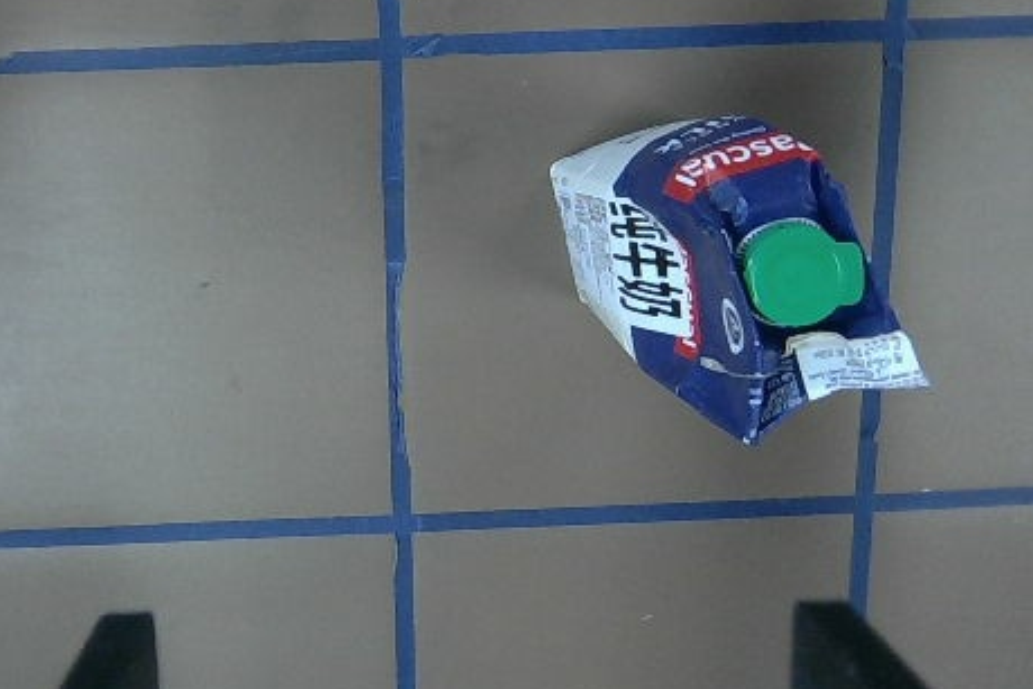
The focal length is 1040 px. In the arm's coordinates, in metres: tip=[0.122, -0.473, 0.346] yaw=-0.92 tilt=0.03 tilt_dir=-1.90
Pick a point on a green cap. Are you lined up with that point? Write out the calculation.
Green cap: at (802, 274)
Spot straight below the gripper: (404, 274)
Gap right in the picture: about 0.115 m
Gap up in the picture: about 0.027 m
Picture right, in the arm's axes = (cos(yaw), sin(yaw)) = (cos(-0.92), sin(-0.92)) = (0.606, -0.796)
Picture up, in the arm's axes = (-sin(yaw), cos(yaw)) = (0.796, 0.606)
Move = gap right * picture right + gap up * picture up = 0.115 * (0.606, -0.796) + 0.027 * (0.796, 0.606) = (0.091, -0.075) m
Target = tip + move = (0.122, -0.473) + (0.091, -0.075) = (0.213, -0.548) m
Distance to move = sqrt(0.091^2 + (-0.075)^2) = 0.118 m
Lined up (within 0.02 m)? 0.118 >= 0.02, so no
